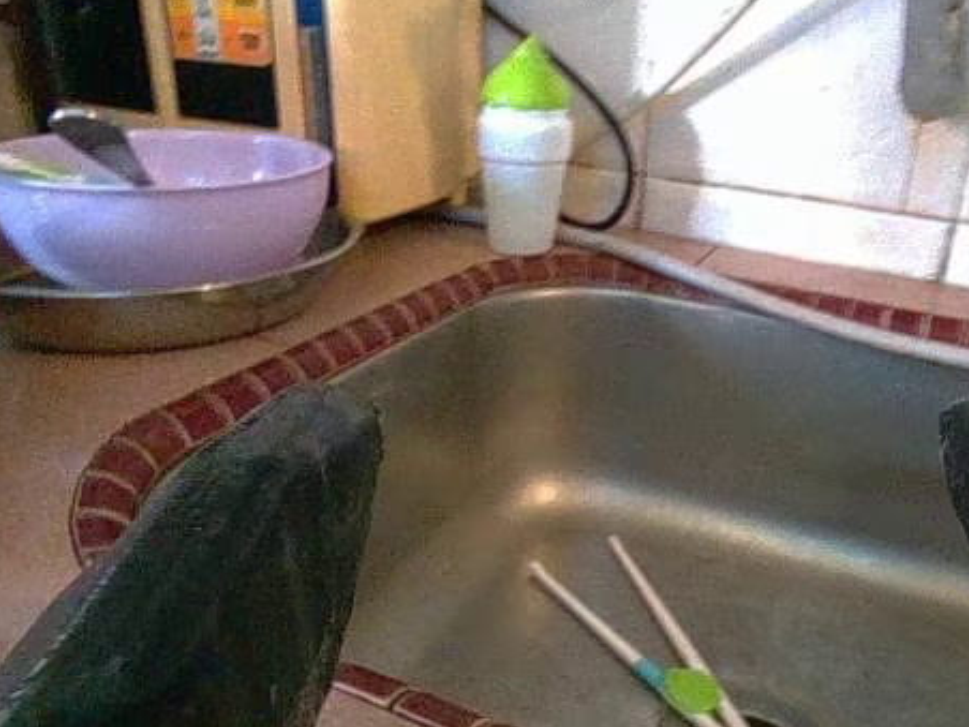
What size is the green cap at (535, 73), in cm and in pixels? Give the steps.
Real size ≈ 3.8 cm
Edges: (489, 73), (560, 73)
Size in the image = 560 - 489 = 71 px
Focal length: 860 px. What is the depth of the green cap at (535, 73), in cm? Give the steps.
Distance from the camera = focal length · real size / size in the image = 860 · 3.8 / 71 = 46.0 cm
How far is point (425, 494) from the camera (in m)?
0.443
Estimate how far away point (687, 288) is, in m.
0.481
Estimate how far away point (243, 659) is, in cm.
6.5
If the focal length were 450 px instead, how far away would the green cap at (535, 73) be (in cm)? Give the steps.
Distance from the camera = focal length · real size / size in the image = 450 · 3.8 / 71 = 24.1 cm
